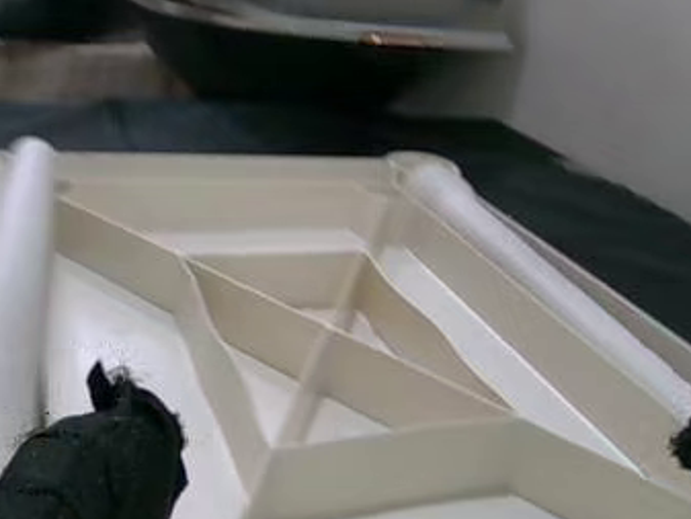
In terms of distance to the camera, between the surface at (x=222, y=111) and the surface at (x=562, y=314) the larger belongs to the surface at (x=222, y=111).
The actual distance between the surface at (x=351, y=349) and the surface at (x=431, y=478) is close to 7.5 cm.
Measured from the camera, the closer of the surface at (x=351, y=349) and the surface at (x=409, y=259) is the surface at (x=351, y=349).
